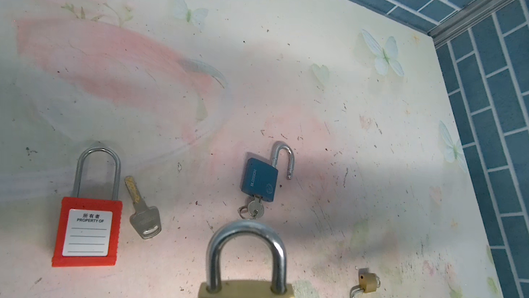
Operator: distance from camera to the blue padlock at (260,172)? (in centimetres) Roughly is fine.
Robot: 26
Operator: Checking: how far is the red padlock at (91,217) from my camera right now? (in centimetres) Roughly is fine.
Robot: 18
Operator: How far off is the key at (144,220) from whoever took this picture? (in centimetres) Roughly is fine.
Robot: 21
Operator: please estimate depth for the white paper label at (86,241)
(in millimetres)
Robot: 175
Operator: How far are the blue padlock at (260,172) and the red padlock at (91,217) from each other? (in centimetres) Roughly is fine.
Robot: 16
